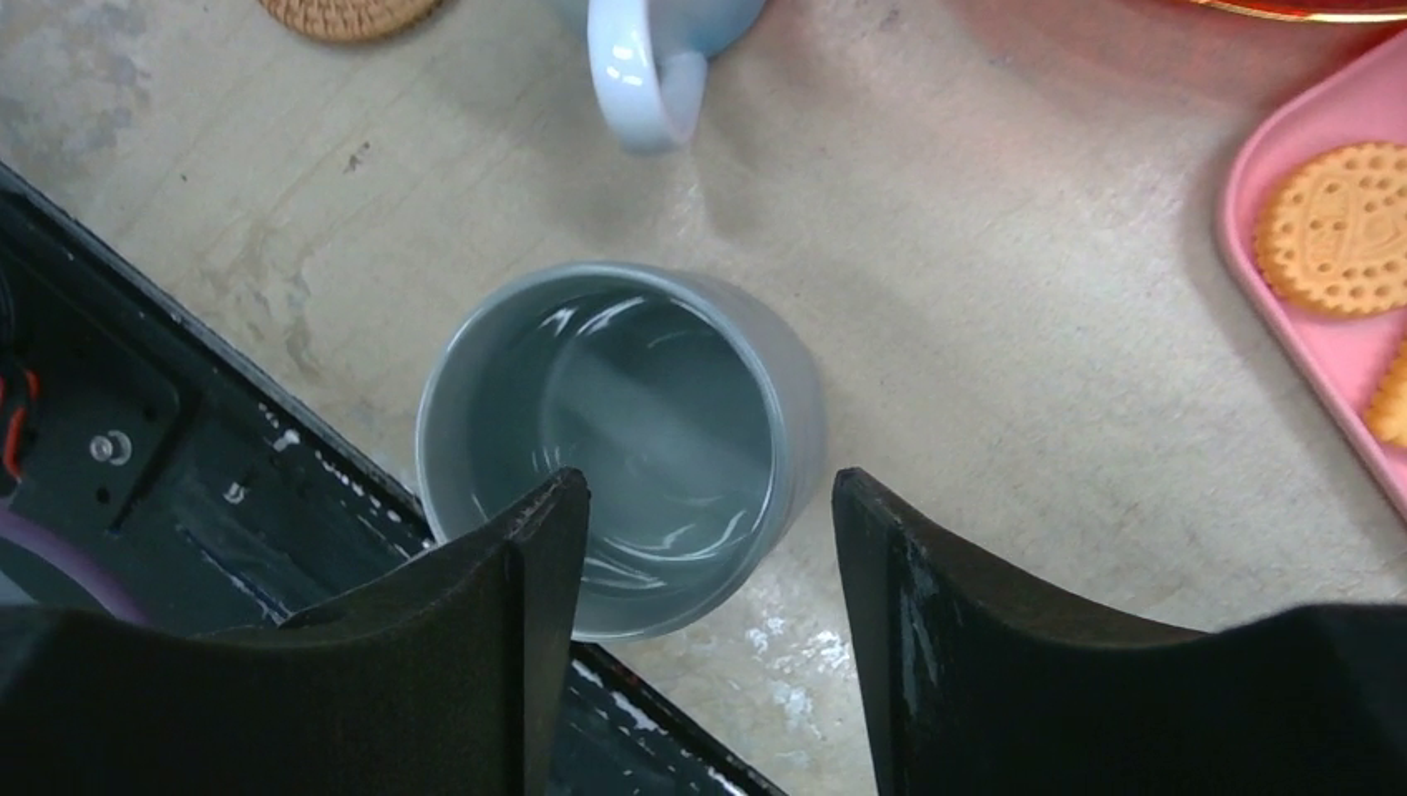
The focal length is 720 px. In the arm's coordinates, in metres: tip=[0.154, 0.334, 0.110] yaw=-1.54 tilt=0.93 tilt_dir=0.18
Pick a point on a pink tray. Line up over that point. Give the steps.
Pink tray: pixel (1351, 111)
Going straight down, the gripper lands at: (770, 461)
Gap right in the image ~ 0.169 m
Gap up in the image ~ 0.100 m
Image right, in the arm's axes = (cos(yaw), sin(yaw)) = (cos(-1.54), sin(-1.54)) = (0.031, -1.000)
Image up, in the arm's axes = (-sin(yaw), cos(yaw)) = (1.000, 0.031)
Move = gap right * image right + gap up * image up = 0.169 * (0.031, -1.000) + 0.100 * (1.000, 0.031) = (0.105, -0.166) m
Target = tip + move = (0.154, 0.334) + (0.105, -0.166) = (0.259, 0.168) m
Distance to move = sqrt(0.105**2 + (-0.166)**2) = 0.196 m
Lined up to begin with (within 0.02 m)? 0.196 >= 0.02, so no
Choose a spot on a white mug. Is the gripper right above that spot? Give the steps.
White mug: pixel (652, 95)
Going straight down, the gripper lands at: (770, 461)
Gap right in the image ~ -0.016 m
Gap up in the image ~ 0.090 m
Image right, in the arm's axes = (cos(yaw), sin(yaw)) = (cos(-1.54), sin(-1.54)) = (0.031, -1.000)
Image up, in the arm's axes = (-sin(yaw), cos(yaw)) = (1.000, 0.031)
Move = gap right * image right + gap up * image up = -0.016 * (0.031, -1.000) + 0.090 * (1.000, 0.031) = (0.090, 0.019) m
Target = tip + move = (0.154, 0.334) + (0.090, 0.019) = (0.244, 0.353) m
Distance to move = sqrt(0.090**2 + 0.019**2) = 0.092 m
Lined up (within 0.02 m)? 0.092 >= 0.02, so no
